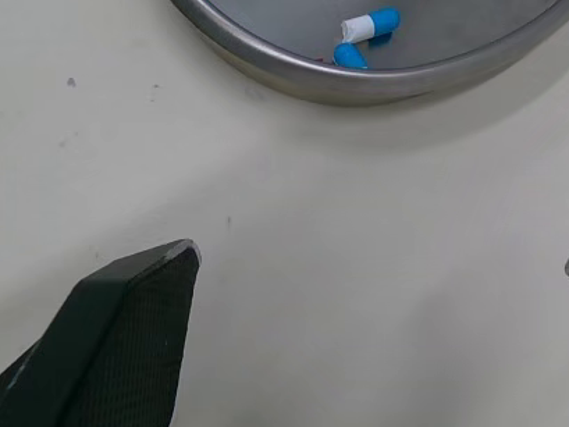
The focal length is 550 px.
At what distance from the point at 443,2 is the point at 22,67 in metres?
0.136

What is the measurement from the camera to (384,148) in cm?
16.5

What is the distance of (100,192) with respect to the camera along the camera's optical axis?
15.2 centimetres

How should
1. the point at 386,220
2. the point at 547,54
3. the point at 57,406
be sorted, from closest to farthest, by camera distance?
1. the point at 57,406
2. the point at 386,220
3. the point at 547,54

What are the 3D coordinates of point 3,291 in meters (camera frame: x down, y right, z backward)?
(0.019, -0.069, -0.141)

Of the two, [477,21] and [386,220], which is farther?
[477,21]

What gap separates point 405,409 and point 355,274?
3.8cm

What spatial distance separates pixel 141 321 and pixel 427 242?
10.1 cm

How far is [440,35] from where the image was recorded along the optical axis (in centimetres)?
18.2

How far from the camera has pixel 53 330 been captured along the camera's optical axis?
68 mm

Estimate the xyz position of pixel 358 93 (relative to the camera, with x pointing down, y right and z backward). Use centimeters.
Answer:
(-3.4, 2.1, -15.4)

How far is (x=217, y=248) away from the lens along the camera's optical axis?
149 mm

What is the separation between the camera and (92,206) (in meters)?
0.151

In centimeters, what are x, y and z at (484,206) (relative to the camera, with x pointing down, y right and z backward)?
(-0.2, 6.2, -16.2)

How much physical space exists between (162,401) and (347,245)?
8.1 cm

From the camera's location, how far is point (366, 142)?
0.542ft

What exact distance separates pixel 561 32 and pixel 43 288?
0.187 m

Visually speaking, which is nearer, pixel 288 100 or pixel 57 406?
pixel 57 406

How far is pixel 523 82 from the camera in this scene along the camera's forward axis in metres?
0.179

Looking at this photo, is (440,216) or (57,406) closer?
(57,406)

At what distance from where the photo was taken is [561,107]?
0.178 m

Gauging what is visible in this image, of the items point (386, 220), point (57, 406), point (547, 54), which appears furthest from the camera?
point (547, 54)

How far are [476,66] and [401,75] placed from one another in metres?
0.026
